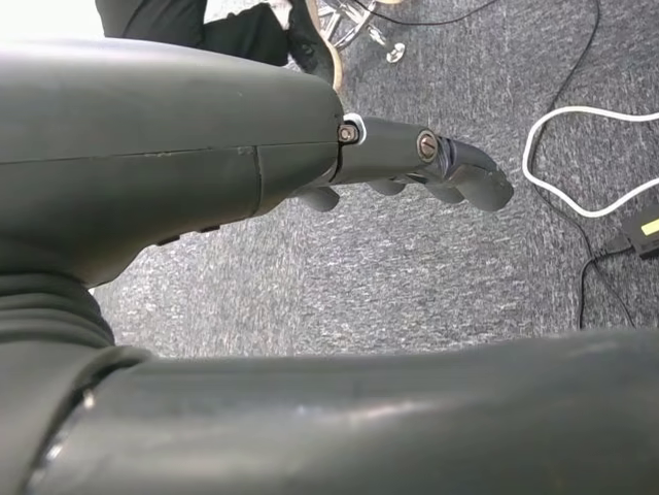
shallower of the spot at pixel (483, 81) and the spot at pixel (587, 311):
The spot at pixel (587, 311)
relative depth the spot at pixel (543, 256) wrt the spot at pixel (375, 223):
-7.4 inches
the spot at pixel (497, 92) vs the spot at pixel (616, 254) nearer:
The spot at pixel (616, 254)
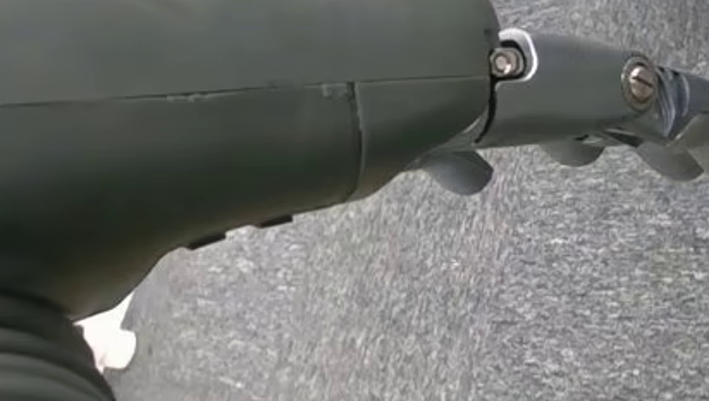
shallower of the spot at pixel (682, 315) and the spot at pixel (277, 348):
The spot at pixel (682, 315)
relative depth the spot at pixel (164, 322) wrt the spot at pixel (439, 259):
16.4 inches
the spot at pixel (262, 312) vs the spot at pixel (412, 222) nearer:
The spot at pixel (412, 222)
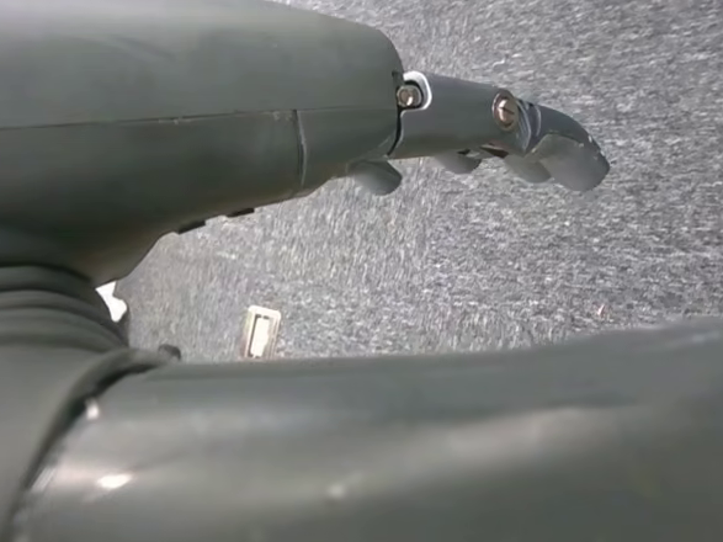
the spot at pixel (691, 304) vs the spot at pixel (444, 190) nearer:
The spot at pixel (691, 304)
